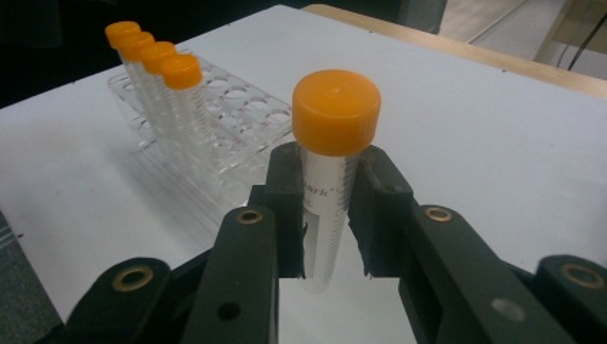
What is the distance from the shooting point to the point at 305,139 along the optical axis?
6.8 centimetres

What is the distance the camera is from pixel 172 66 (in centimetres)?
16.4

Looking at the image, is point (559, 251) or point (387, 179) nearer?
point (387, 179)

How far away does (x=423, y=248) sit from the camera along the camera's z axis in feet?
0.217

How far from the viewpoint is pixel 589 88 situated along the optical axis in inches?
15.83

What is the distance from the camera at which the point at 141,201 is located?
258 mm

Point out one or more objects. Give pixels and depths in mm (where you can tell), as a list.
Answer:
- orange screw cap (337, 111): 63 mm
- clear centrifuge tube (325, 208)

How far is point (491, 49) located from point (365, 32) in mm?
1915

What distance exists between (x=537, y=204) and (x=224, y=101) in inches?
10.25

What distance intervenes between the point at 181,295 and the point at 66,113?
38.1 cm

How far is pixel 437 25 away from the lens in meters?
1.860

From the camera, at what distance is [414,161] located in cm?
28.4

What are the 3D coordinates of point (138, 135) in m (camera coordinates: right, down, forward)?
(-0.156, -0.034, 0.294)

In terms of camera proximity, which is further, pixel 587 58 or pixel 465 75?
pixel 587 58

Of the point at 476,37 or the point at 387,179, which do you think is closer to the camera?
the point at 387,179

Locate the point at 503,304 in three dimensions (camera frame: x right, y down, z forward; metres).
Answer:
(0.030, 0.020, 0.047)

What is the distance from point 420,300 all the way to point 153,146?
295 mm

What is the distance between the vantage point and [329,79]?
7.0 cm
